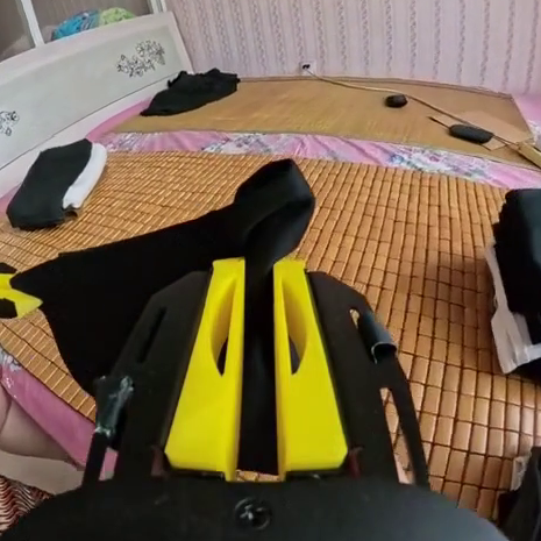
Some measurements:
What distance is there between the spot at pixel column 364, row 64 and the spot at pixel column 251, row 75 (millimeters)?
Approximately 621 millimeters.

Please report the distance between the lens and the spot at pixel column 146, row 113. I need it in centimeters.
Approximately 136 centimeters.

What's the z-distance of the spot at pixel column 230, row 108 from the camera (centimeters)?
Approximately 123 centimeters.

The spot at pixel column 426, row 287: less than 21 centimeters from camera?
No.

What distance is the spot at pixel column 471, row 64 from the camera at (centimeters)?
Approximately 114 centimeters.

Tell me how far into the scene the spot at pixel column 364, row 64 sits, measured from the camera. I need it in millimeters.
Approximately 1360 millimeters.

